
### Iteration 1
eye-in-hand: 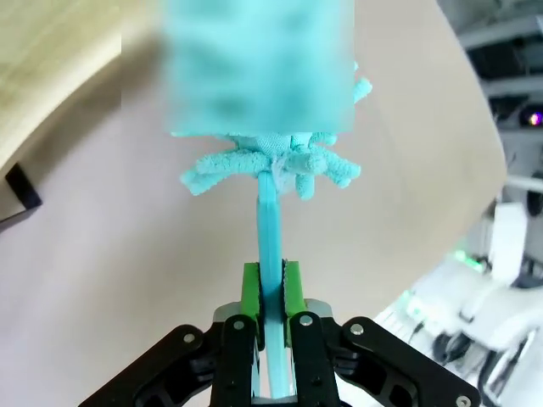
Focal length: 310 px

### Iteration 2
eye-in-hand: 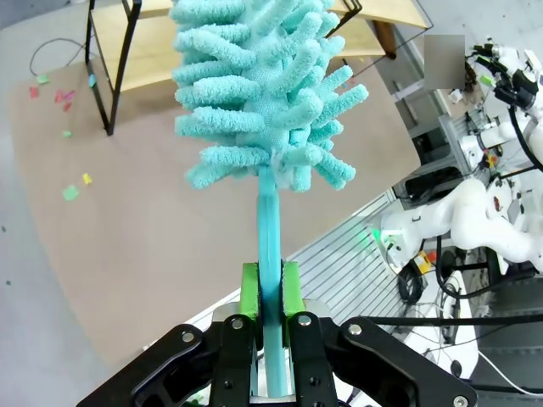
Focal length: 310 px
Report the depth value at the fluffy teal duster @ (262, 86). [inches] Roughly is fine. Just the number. 4
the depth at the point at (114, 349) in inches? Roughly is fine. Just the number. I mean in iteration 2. 19
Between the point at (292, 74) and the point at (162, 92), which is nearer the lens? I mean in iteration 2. point at (292, 74)
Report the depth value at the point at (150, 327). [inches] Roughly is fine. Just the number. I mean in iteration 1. 13
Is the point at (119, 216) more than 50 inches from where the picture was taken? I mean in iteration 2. Nope
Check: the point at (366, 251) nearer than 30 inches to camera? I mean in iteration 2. Nope
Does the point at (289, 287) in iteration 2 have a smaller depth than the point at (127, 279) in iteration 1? Yep
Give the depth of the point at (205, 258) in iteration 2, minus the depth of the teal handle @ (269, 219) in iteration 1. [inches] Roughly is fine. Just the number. 19
